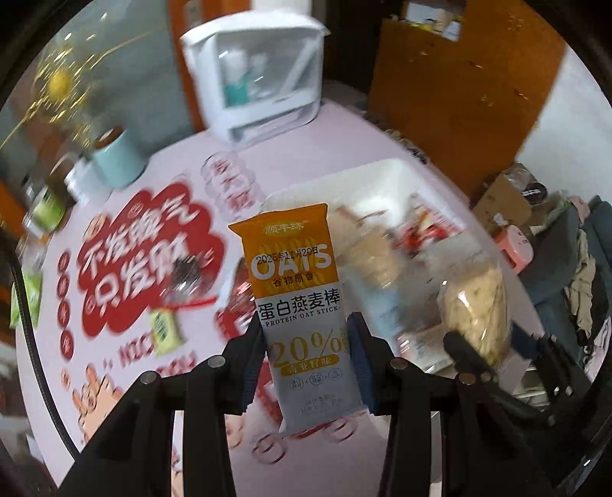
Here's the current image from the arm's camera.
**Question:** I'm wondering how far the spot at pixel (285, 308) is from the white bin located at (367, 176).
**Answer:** 31.2 cm

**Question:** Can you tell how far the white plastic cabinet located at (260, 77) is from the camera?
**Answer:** 36.7 cm

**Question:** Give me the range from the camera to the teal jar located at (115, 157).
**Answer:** 35.6 cm

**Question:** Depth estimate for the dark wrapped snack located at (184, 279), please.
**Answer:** 31.3 cm

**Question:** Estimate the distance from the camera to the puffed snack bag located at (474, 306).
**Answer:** 12.9 cm

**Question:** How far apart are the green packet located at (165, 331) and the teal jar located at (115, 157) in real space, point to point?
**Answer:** 40.3 cm

